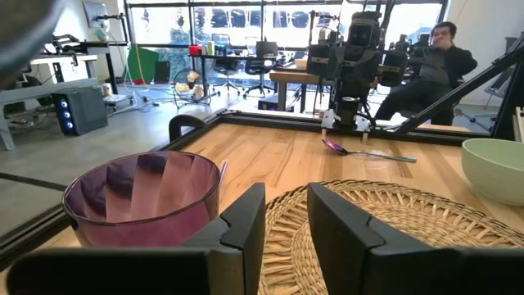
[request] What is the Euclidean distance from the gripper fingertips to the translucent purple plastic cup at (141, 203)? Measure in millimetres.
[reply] 138 mm
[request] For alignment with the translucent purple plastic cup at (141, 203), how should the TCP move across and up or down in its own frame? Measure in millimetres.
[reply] left: 103 mm; down: 51 mm
